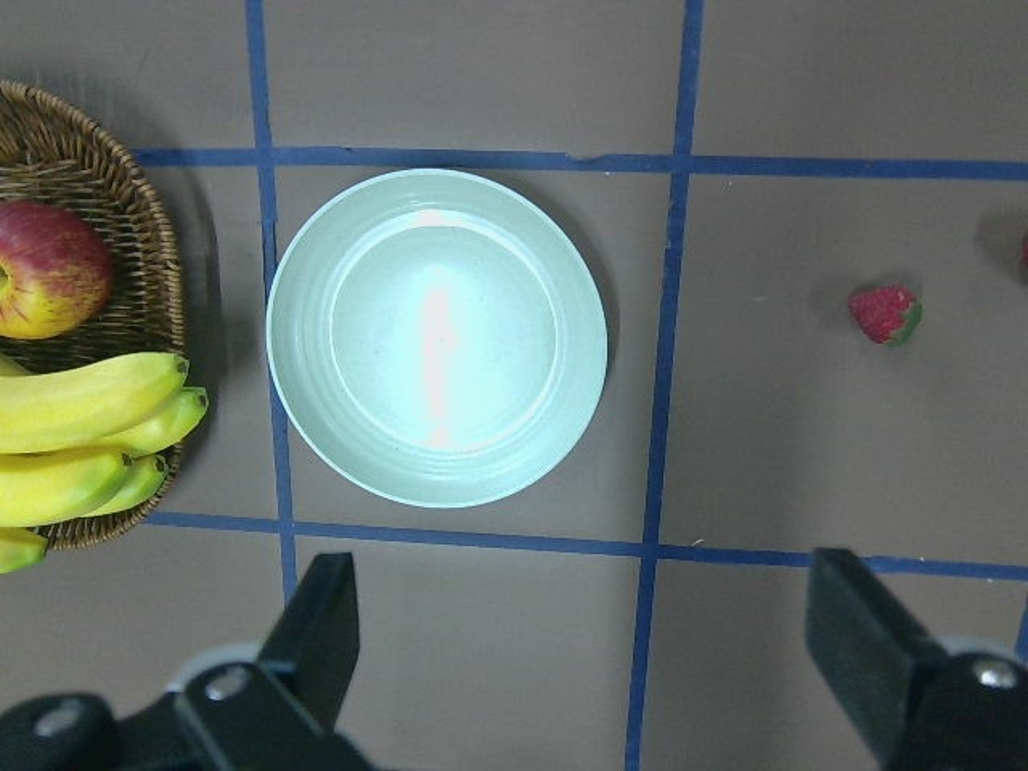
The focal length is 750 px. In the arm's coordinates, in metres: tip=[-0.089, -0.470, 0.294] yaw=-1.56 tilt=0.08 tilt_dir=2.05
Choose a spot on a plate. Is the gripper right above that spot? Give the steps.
Plate: at (437, 328)
Where the gripper would land: (593, 335)
Offset right in the picture ≈ -0.092 m
Offset up in the picture ≈ 0.002 m
Picture right, in the arm's axes = (cos(yaw), sin(yaw)) = (cos(-1.56), sin(-1.56)) = (0.011, -1.000)
Picture up, in the arm's axes = (-sin(yaw), cos(yaw)) = (1.000, 0.011)
Move = offset right * picture right + offset up * picture up = -0.092 * (0.011, -1.000) + 0.002 * (1.000, 0.011) = (0.001, 0.092) m
Goal = tip + move = (-0.089, -0.470) + (0.001, 0.092) = (-0.088, -0.378) m
Length of the move = sqrt(0.001^2 + 0.092^2) = 0.092 m
Lined up (within 0.02 m)? 0.092 >= 0.02, so no
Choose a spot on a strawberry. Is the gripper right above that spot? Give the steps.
Strawberry: at (887, 312)
Where the gripper would land: (593, 335)
Offset right in the picture ≈ 0.156 m
Offset up in the picture ≈ 0.013 m
Picture right, in the arm's axes = (cos(yaw), sin(yaw)) = (cos(-1.56), sin(-1.56)) = (0.011, -1.000)
Picture up, in the arm's axes = (-sin(yaw), cos(yaw)) = (1.000, 0.011)
Move = offset right * picture right + offset up * picture up = 0.156 * (0.011, -1.000) + 0.013 * (1.000, 0.011) = (0.015, -0.156) m
Goal = tip + move = (-0.089, -0.470) + (0.015, -0.156) = (-0.074, -0.626) m
Length of the move = sqrt(0.015^2 + (-0.156)^2) = 0.157 m
Lined up (within 0.02 m)? 0.157 >= 0.02, so no
